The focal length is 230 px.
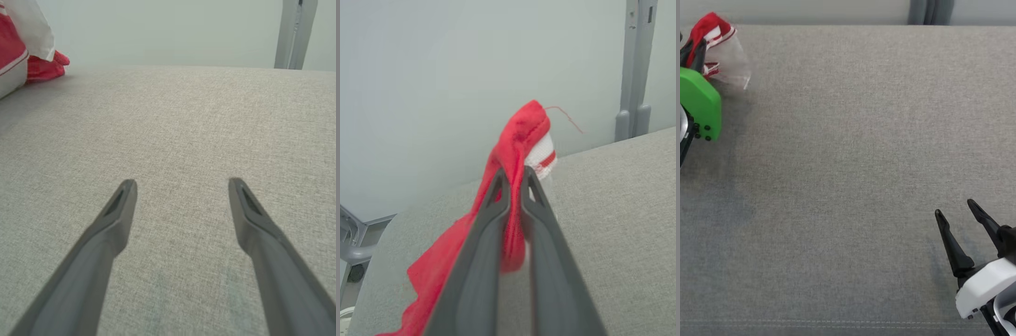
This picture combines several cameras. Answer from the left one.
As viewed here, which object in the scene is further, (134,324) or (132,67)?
(132,67)

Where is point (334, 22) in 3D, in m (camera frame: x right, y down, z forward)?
(0.392, -0.344, 0.514)

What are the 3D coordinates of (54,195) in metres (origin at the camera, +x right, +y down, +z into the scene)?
(-0.110, 0.027, 0.226)

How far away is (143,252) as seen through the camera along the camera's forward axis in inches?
6.77

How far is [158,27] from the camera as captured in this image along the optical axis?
0.678 m

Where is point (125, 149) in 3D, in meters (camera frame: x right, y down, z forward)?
(-0.046, -0.019, 0.251)

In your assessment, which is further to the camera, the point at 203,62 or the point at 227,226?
the point at 203,62

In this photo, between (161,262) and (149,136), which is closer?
(161,262)

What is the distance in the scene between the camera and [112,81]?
0.398m

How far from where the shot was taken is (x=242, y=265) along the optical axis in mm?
153

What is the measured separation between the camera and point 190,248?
167 millimetres

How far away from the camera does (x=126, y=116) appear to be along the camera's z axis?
0.299 meters

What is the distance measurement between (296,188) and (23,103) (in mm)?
421

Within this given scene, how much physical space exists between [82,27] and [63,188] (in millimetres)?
755

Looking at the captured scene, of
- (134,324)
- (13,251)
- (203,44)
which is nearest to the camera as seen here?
(134,324)

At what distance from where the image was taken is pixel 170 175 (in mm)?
215

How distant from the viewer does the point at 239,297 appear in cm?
14.2

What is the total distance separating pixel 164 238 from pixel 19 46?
0.368 m

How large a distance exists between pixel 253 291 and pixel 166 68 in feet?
1.280

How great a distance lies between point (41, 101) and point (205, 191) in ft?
1.073

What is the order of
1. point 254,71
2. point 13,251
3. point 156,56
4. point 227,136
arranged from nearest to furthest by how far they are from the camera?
point 13,251 → point 227,136 → point 254,71 → point 156,56

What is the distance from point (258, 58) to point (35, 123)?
588mm

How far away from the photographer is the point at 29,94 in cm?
41.5
